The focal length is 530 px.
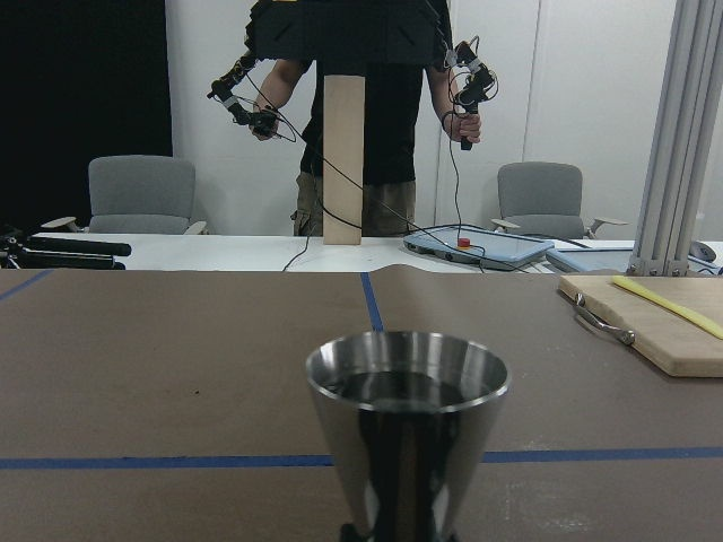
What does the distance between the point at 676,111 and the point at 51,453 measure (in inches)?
28.12

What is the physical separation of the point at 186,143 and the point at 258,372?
2.241m

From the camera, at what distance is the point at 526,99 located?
2.527m

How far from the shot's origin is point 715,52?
0.612 metres

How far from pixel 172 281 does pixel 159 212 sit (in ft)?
5.671

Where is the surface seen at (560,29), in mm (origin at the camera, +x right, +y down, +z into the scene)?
(929, -1142, 2451)

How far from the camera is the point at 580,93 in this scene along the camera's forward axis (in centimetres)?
254.2

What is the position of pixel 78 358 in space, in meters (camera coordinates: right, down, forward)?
(-0.234, 0.070, 0.433)

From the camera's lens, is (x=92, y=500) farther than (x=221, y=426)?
No

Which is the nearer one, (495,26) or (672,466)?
(672,466)

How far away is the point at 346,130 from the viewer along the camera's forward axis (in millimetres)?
1236

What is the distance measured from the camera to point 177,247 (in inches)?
48.53

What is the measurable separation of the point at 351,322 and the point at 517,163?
2.148 m

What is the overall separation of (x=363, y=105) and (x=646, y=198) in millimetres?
719

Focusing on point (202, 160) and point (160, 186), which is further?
point (202, 160)

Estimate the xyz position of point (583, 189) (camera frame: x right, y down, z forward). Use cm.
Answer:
(112.8, -43.3, 267.7)

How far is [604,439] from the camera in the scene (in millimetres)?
342

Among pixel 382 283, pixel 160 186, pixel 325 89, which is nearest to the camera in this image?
pixel 382 283

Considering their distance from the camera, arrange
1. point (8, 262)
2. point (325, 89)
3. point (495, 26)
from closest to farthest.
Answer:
point (8, 262) < point (325, 89) < point (495, 26)

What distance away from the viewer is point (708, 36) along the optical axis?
1.989ft

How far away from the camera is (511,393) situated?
39.7 centimetres

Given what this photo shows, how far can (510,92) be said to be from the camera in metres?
2.510

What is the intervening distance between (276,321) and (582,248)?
89.7 centimetres
